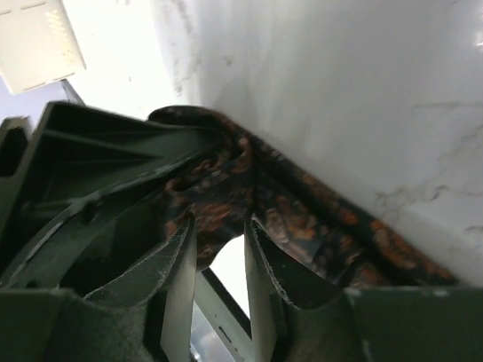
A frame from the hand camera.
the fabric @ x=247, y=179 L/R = Right.
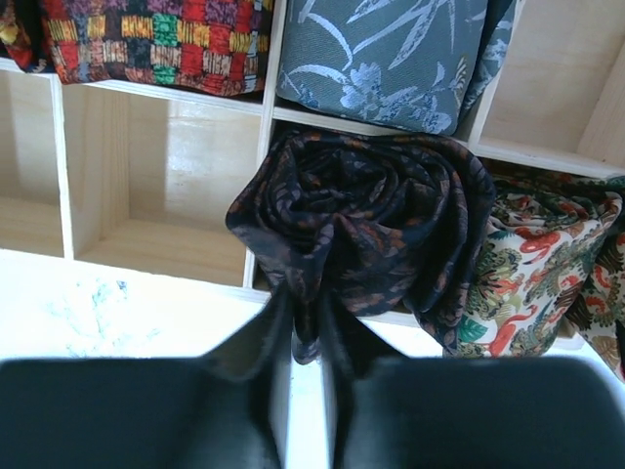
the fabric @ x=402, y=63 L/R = Right.
